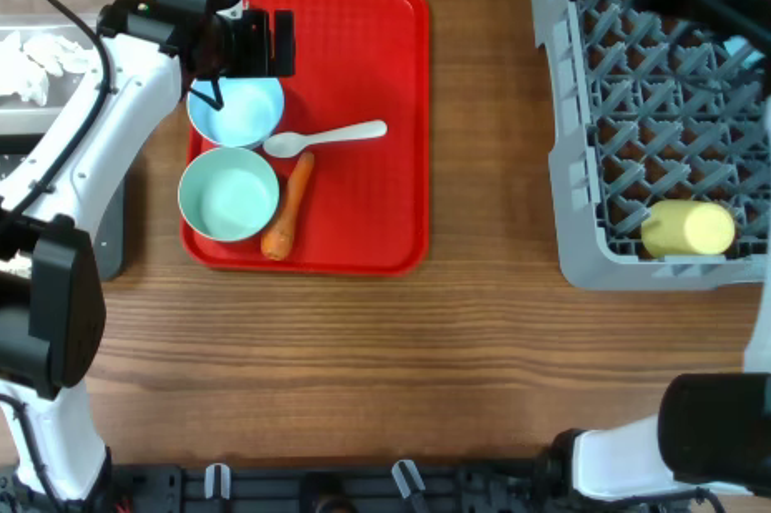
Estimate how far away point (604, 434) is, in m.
0.647
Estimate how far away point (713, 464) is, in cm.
44.4
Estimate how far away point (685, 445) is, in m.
0.465
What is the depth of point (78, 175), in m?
0.490
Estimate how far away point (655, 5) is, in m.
0.583
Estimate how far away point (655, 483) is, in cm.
55.3
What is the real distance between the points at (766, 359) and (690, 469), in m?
0.083
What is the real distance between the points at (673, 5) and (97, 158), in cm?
44.8
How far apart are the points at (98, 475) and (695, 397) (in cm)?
49.1
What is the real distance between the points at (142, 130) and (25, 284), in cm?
14.0
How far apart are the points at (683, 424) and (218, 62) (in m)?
0.481
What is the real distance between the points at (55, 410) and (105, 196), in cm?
16.2
